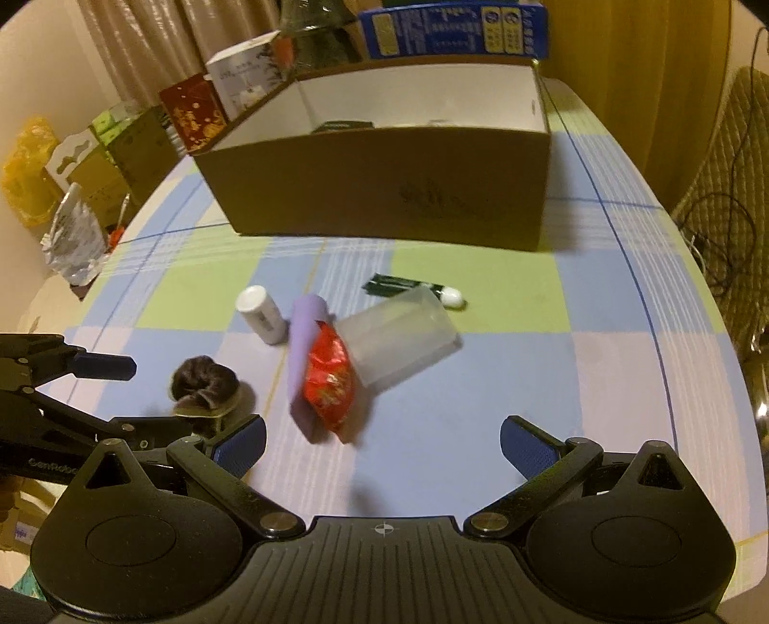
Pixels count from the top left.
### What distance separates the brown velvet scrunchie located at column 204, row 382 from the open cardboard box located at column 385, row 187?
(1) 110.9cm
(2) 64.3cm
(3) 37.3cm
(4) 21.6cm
(4) 21.6cm

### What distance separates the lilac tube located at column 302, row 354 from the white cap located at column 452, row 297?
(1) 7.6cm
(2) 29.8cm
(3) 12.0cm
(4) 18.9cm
(3) 12.0cm

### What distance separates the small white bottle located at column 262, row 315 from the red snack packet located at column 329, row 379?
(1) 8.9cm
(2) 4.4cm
(1) 8.9cm

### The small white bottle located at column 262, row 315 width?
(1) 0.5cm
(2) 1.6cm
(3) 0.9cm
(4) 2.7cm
(4) 2.7cm

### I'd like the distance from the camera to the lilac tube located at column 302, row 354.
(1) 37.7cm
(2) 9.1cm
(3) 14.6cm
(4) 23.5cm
(4) 23.5cm

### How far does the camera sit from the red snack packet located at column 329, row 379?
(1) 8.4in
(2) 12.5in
(1) 8.4in

